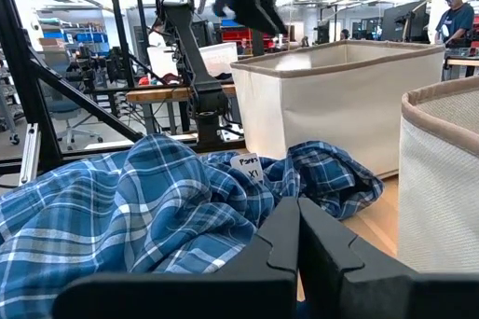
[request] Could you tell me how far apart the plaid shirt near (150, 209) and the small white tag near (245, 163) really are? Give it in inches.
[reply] 5.9 in
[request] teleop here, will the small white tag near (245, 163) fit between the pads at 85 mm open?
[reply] yep
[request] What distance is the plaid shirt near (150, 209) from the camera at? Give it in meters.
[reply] 0.211 m
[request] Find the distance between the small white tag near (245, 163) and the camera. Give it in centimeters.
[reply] 34.6 cm
